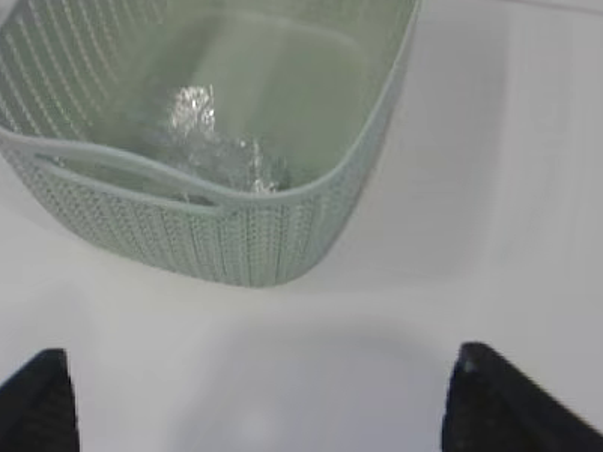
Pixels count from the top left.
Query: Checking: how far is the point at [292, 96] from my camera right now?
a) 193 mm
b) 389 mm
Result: b) 389 mm
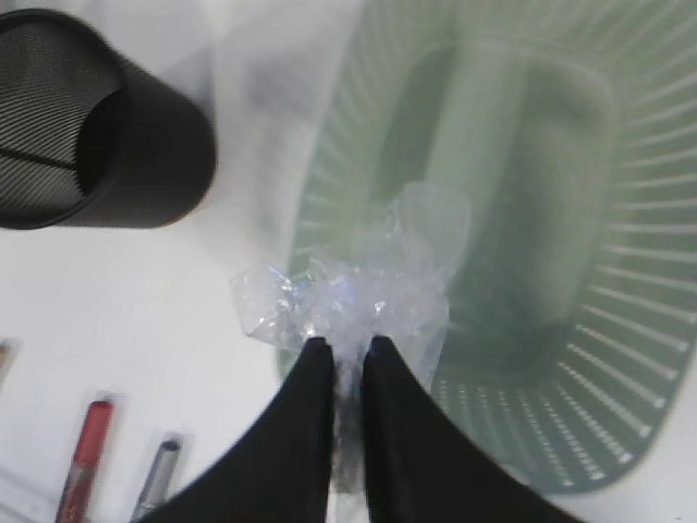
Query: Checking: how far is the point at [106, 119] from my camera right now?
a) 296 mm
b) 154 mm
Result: a) 296 mm
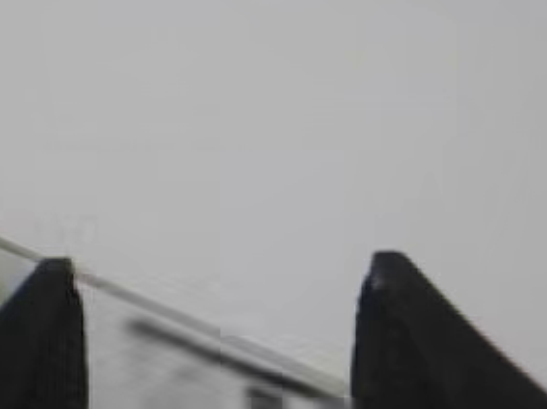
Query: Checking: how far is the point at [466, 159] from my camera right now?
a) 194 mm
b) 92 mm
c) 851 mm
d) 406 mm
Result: d) 406 mm
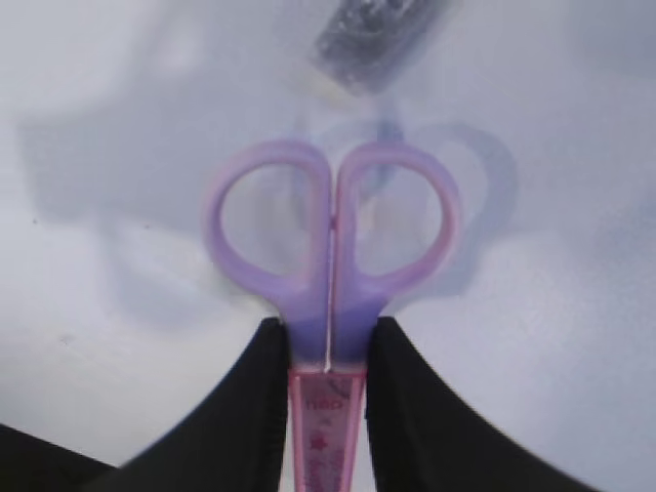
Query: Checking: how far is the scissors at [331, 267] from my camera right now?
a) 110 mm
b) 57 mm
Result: a) 110 mm
